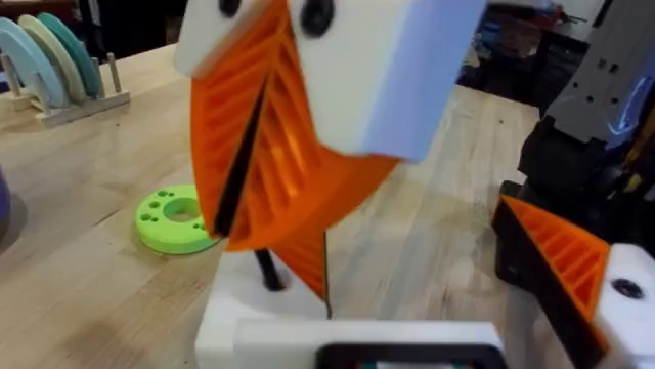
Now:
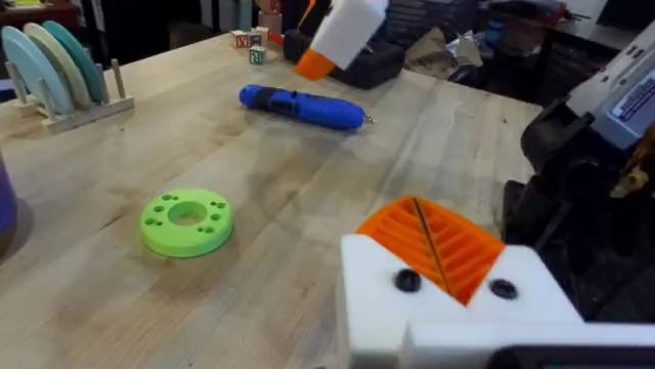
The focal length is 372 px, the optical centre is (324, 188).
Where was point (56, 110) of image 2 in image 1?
[51, 103]
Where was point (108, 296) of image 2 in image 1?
[103, 292]
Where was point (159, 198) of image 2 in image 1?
[154, 194]
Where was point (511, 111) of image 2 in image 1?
[507, 112]
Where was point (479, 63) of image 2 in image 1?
[476, 63]
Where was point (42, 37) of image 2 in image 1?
[37, 30]
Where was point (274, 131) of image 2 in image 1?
hidden
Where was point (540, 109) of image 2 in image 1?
[538, 113]
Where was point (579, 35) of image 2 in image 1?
[575, 37]
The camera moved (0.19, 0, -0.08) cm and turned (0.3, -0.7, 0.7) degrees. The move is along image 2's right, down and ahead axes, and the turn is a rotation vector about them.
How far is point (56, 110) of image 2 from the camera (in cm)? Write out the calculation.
Match in image 1: (51, 103)
Lens distortion: small
With the camera's turn undone = (51, 103) rotated by (-0.3, 0.7, -0.7) degrees = (57, 109)
Parallax in x = 57 − 56 = 1 px, too small to triangulate
Depth ≈ 49.2 cm
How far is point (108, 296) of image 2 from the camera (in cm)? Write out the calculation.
Match in image 1: (103, 292)
Lens distortion: small
With the camera's turn undone = (103, 292) rotated by (-0.3, 0.7, -0.7) degrees = (110, 296)
Parallax in x = 110 − 108 = 2 px, too small to triangulate
Depth ≈ 31.3 cm
